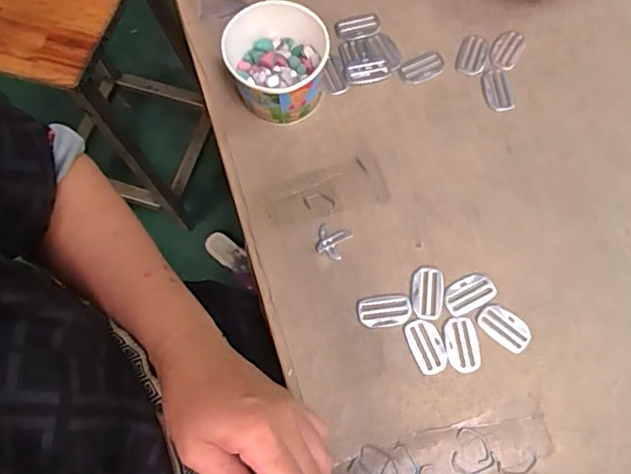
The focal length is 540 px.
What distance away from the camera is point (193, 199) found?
53.88 inches

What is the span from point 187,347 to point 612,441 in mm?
345

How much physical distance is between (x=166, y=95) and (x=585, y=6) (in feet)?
3.30

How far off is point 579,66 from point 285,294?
1.215ft

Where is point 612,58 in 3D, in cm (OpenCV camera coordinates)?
(29.8, -17.9, 54.2)

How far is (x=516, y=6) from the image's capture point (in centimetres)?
56.2

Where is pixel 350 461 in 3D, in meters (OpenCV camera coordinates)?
(0.028, 0.181, 0.435)

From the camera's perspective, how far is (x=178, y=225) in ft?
4.45

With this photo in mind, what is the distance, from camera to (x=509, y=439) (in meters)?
0.44

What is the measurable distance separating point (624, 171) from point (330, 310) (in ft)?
1.00

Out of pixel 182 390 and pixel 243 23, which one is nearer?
pixel 182 390

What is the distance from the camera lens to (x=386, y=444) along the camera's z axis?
1.443 ft

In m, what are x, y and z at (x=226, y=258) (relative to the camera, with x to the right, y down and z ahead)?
(-0.218, 0.052, 1.326)

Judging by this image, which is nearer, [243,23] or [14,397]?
[14,397]

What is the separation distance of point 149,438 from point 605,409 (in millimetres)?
357

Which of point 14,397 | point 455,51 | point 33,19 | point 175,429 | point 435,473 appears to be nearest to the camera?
point 14,397

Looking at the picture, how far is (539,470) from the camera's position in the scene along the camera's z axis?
0.43 m

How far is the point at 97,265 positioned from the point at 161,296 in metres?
0.05

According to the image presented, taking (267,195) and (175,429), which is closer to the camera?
(175,429)

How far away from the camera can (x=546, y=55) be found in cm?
54.6

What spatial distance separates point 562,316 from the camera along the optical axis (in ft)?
1.53

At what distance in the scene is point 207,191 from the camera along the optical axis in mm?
1354

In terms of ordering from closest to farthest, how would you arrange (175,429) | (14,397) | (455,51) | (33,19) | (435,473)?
(14,397), (175,429), (435,473), (455,51), (33,19)
